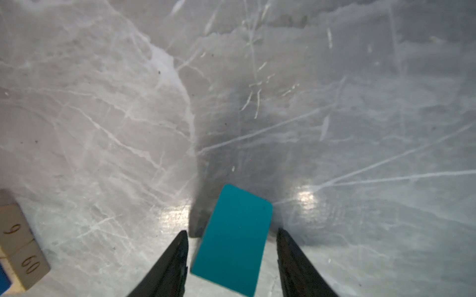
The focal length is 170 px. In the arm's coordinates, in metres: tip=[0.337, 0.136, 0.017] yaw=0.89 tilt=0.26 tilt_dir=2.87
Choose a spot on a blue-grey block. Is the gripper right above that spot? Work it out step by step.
Blue-grey block: at (227, 263)
Where the gripper would land: (230, 239)
Error right in the picture ≈ 0.001 m
Error up in the picture ≈ 0.006 m (measured parallel to the ground, though from here the point appears below the landing spot)
Picture right, in the arm's axes = (cos(yaw), sin(yaw)) = (cos(0.89), sin(0.89)) = (0.629, 0.777)
Picture up, in the arm's axes = (-sin(yaw), cos(yaw)) = (-0.777, 0.629)
Move = error right × picture right + error up × picture up = 0.001 × (0.629, 0.777) + 0.006 × (-0.777, 0.629) = (-0.004, 0.005) m
Target = tip + move = (0.337, 0.136) + (-0.004, 0.005) = (0.333, 0.141) m
Distance to move = √((-0.004)² + 0.005²) = 0.006 m
Lined up (within 0.02 m)? 0.006 < 0.02, so yes
